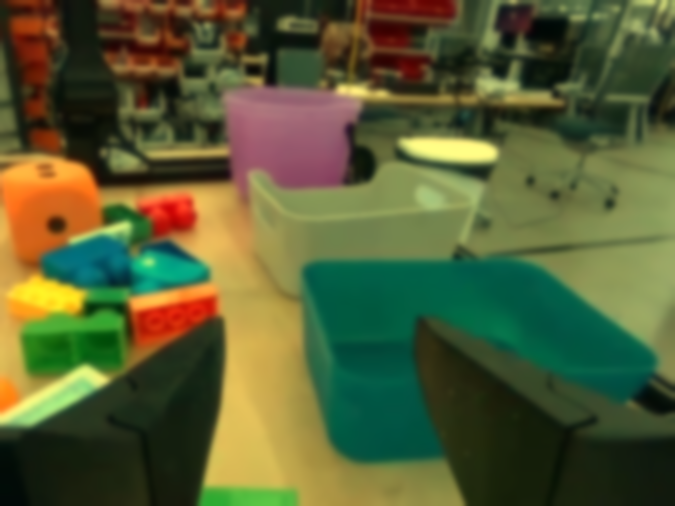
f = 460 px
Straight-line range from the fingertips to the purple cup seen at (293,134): 444 mm.
